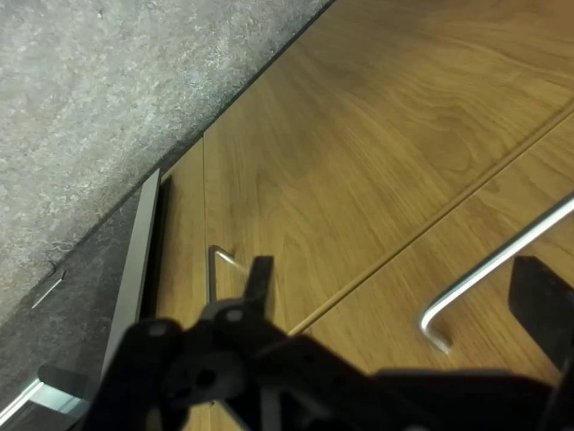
Camera-to-drawer at <481, 233> range (centimeters)? Answer: Around 24.9 cm
Is point <228, 316> or point <548, 31> the nearer one? Answer: Point <228, 316>
Distance of point <571, 392> from the lens (centimeters)? Answer: Around 7.8 cm
Can you tell me whether point <26, 202> or point <400, 259> is closer to the camera? Answer: Point <400, 259>
